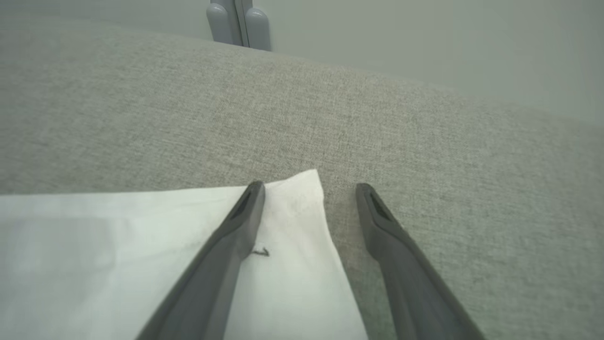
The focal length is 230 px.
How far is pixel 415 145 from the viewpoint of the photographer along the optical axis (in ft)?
0.395

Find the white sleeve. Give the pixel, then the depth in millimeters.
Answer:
(141, 255), 86 millimeters

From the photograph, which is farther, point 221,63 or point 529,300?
point 221,63

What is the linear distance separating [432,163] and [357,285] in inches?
2.76

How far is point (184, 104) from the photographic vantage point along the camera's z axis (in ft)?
0.408

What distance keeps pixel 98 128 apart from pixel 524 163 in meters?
0.219

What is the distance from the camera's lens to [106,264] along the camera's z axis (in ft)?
0.270

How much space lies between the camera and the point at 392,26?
0.363 m

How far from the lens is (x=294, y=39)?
421 mm

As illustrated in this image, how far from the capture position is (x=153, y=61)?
14.2 centimetres

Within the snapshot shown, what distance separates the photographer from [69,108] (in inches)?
4.57

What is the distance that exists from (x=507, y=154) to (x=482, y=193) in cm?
3.6

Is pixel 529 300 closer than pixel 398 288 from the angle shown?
No

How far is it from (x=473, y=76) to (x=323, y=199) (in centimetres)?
45.4

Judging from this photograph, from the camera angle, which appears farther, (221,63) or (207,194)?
(221,63)

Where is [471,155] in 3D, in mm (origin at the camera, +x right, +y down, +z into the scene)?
(88, -7, 120)

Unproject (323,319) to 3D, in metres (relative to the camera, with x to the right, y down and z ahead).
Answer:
(0.007, 0.051, 0.077)

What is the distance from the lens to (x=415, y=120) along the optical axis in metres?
0.130
